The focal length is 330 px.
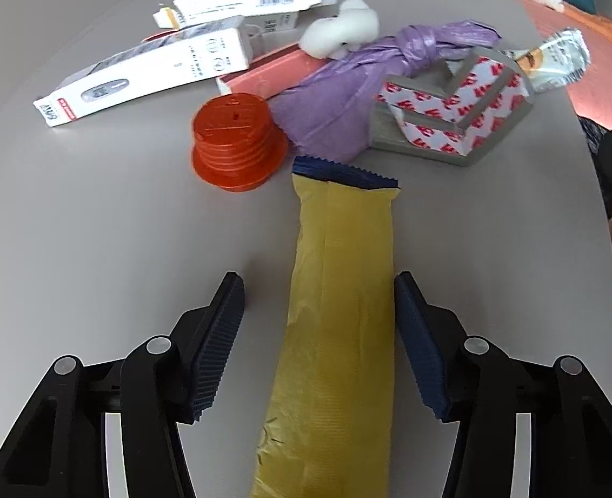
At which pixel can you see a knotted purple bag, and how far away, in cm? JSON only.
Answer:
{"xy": [346, 100], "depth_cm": 16.7}

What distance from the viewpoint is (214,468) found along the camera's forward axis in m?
0.10

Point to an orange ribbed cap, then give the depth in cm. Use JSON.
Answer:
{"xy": [235, 149], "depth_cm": 12.7}

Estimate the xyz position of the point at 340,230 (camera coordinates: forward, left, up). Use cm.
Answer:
(11.9, -1.2, 0.7)

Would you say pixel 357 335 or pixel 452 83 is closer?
pixel 357 335

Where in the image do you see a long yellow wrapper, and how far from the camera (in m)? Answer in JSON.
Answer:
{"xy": [340, 349], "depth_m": 0.101}

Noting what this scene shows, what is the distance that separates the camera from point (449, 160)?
15.2 cm

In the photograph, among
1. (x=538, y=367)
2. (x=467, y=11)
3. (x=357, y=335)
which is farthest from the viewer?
(x=467, y=11)

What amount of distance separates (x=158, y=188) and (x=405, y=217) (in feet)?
0.40

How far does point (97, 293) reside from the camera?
130mm

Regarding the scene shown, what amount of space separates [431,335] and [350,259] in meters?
0.04

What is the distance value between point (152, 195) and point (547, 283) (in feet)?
0.64

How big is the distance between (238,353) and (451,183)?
0.407ft

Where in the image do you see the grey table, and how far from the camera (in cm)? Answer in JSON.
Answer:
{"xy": [48, 241], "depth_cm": 14.2}

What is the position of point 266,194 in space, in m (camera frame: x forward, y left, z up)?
(0.151, 0.018, 0.025)

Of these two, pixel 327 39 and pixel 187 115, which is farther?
pixel 187 115

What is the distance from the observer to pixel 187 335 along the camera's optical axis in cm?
8.8

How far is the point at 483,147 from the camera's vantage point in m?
0.14

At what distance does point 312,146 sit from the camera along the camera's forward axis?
0.483 ft

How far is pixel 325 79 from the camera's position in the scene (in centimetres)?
17.3

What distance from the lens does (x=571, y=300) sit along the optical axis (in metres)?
0.12
